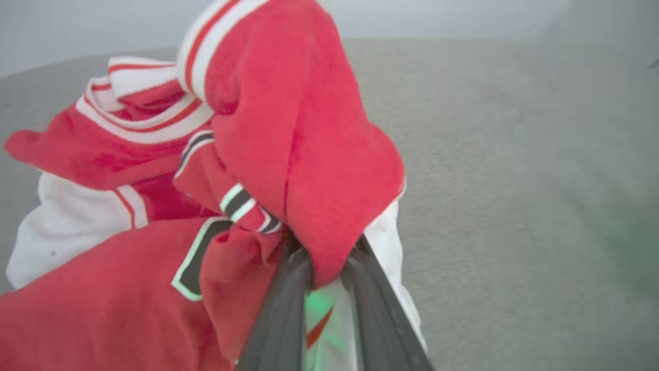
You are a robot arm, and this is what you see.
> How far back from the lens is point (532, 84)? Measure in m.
Its depth is about 0.326 metres.
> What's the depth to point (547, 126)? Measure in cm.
Maybe 29.2 centimetres.
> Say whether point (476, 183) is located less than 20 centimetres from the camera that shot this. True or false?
False
